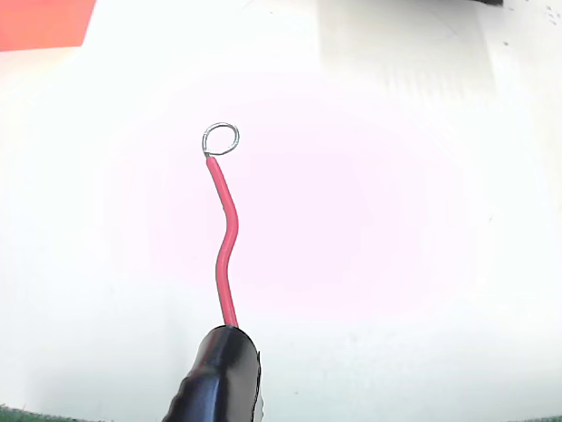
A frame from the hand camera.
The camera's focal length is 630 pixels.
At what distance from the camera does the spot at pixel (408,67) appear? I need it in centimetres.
Somewhere near 27.5 centimetres.
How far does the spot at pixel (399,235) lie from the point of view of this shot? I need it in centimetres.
Maybe 24.2 centimetres.
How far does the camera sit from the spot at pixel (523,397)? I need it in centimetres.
Roughly 21.4 centimetres from the viewpoint.
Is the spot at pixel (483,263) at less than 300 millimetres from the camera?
Yes.
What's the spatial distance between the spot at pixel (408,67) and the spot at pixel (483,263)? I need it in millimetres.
approx 97 millimetres
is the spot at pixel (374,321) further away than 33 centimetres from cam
No.
